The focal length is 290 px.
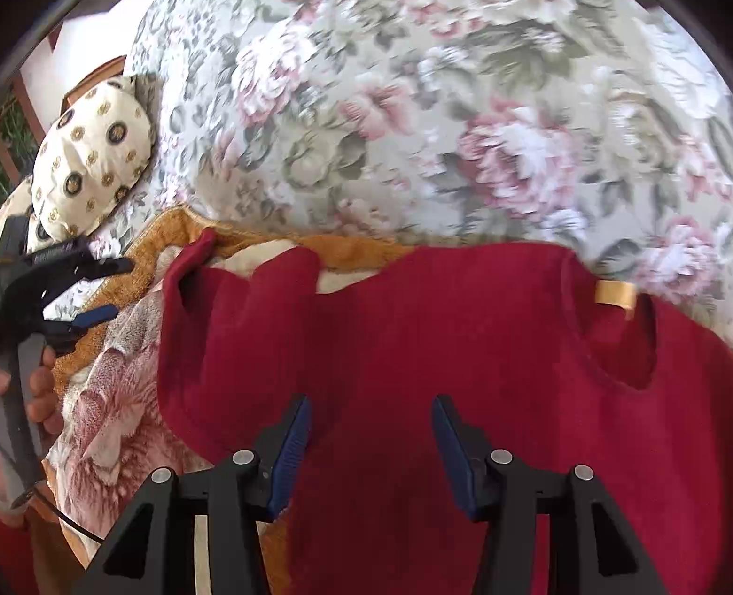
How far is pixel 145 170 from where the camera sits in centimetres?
35.6

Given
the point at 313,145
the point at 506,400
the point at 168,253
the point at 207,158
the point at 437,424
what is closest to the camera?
the point at 437,424

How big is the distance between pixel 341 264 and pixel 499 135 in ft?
0.539

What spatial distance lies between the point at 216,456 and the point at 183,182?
0.389 metres

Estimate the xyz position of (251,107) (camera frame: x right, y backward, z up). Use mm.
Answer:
(-121, -246, 208)

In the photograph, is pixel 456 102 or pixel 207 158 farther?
pixel 207 158

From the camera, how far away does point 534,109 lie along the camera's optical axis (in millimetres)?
138

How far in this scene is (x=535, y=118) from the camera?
0.141 meters

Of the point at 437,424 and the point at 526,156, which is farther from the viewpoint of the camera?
the point at 526,156

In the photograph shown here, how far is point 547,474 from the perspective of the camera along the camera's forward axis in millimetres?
62

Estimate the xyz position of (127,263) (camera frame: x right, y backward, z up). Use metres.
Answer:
(-0.217, -0.197, 0.039)

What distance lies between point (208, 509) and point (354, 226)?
0.250 m

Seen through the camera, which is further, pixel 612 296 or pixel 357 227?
pixel 357 227

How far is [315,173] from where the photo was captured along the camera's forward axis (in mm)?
251

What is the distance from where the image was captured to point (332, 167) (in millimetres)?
239

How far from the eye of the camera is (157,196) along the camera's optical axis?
0.366 meters

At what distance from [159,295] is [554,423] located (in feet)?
1.229

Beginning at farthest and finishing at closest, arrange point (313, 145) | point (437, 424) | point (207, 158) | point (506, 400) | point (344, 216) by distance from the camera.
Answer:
point (207, 158), point (344, 216), point (313, 145), point (506, 400), point (437, 424)

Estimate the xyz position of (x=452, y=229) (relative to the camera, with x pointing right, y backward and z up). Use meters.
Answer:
(0.068, -0.220, 0.055)

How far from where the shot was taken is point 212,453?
12.7cm

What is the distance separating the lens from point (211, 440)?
13.1 cm

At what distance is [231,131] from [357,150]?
0.567 ft

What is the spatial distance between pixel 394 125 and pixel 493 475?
223mm
